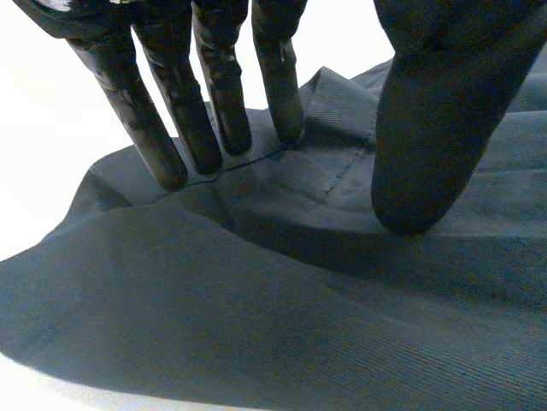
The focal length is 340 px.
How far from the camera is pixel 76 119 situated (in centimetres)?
48.7

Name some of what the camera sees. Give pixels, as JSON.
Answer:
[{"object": "shorts", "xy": [256, 300]}]

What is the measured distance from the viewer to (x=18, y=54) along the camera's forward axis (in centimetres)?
42.9

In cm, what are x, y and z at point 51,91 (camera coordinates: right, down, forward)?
(-30.8, -16.2, 46.0)

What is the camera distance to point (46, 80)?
0.45 meters

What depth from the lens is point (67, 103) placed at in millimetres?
476

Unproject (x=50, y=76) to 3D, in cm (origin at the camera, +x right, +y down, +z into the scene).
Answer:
(-30.7, -18.1, 45.7)

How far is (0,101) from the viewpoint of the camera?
1.386ft

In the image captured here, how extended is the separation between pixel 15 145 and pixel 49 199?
0.12 meters

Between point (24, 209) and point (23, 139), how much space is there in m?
0.13

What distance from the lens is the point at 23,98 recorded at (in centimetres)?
43.9

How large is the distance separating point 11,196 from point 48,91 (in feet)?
0.50

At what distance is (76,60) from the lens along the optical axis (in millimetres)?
477

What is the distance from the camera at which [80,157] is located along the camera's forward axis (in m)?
0.50
